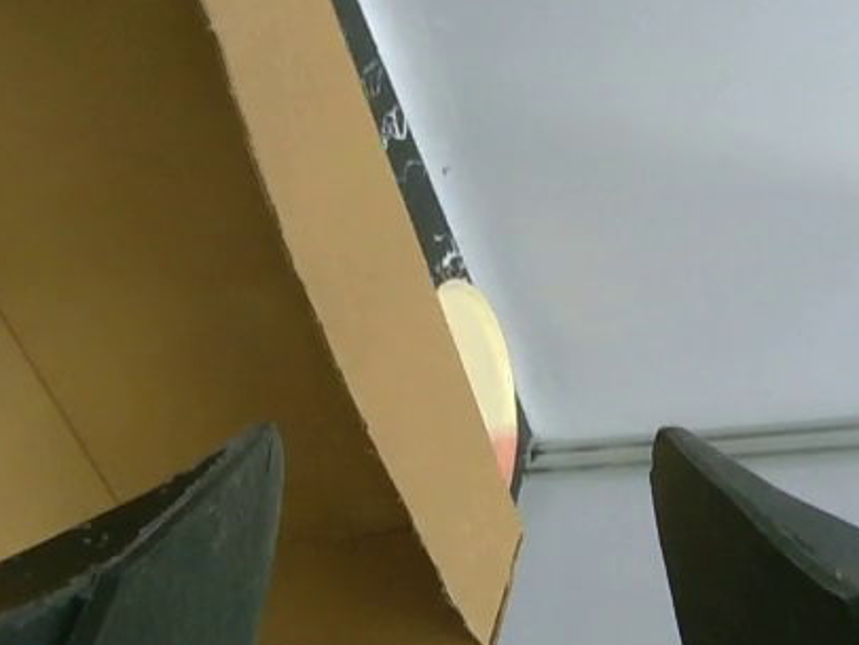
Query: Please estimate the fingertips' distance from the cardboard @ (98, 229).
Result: 20.2 cm.
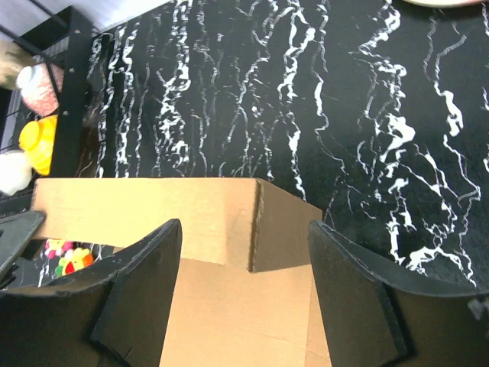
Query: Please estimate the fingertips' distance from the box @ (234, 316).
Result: 26.4 cm.
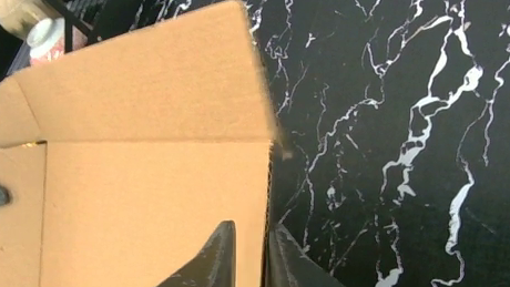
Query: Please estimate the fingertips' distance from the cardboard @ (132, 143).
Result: 12.8 cm.
